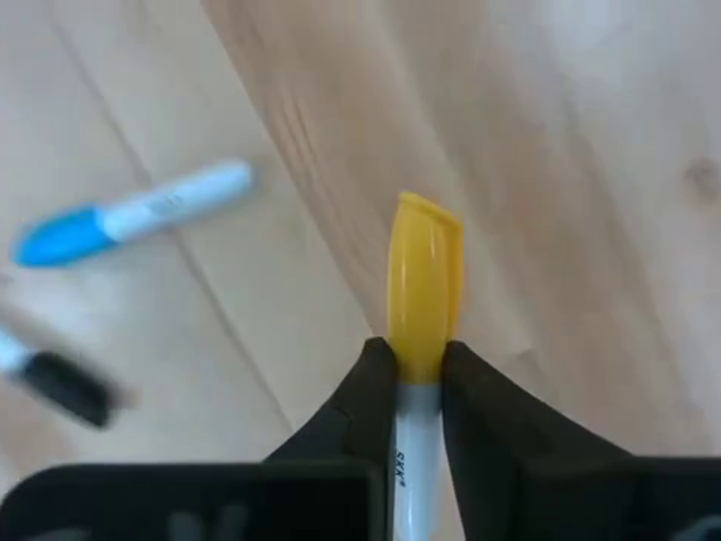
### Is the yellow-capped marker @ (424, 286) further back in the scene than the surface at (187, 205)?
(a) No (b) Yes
a

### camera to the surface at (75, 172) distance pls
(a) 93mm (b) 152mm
b

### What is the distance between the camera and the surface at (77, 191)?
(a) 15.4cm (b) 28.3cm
a

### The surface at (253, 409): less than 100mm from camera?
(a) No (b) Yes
a

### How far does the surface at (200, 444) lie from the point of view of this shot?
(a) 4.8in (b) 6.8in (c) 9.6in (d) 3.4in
b

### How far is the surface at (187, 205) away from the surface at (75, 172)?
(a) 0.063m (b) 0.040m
b

